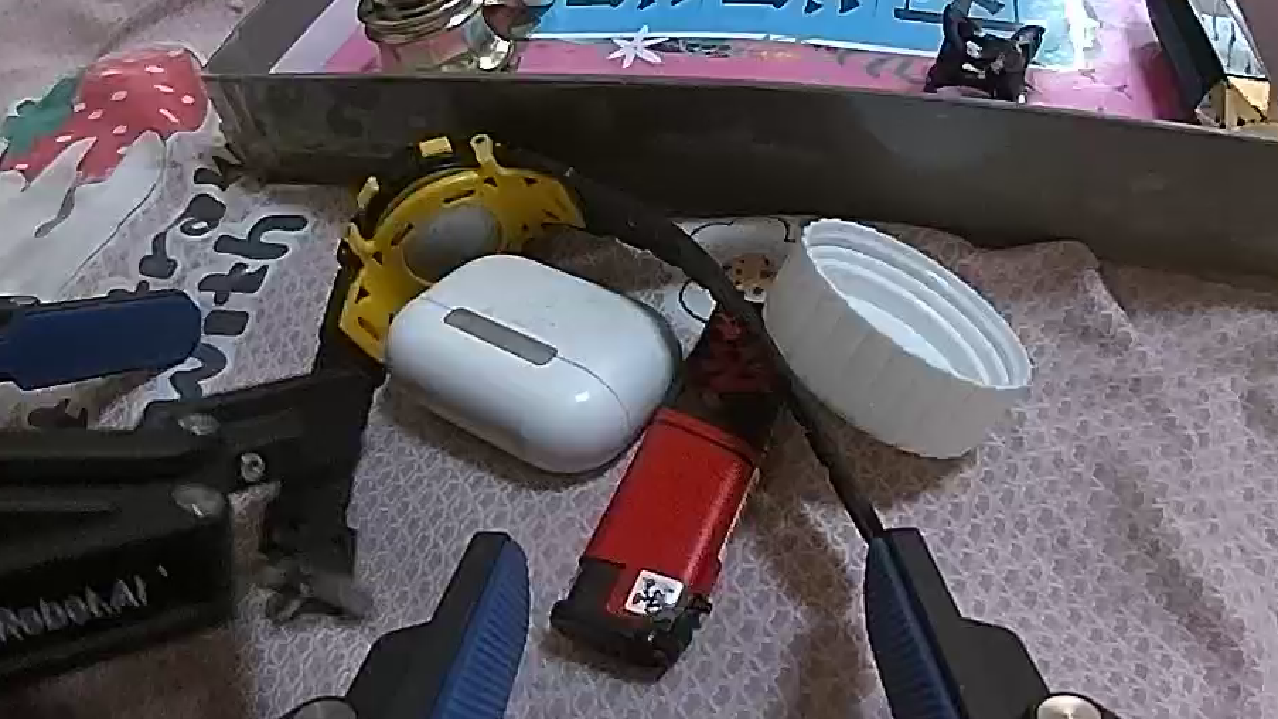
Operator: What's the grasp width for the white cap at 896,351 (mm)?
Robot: 47 mm
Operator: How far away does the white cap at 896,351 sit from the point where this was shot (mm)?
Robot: 141 mm
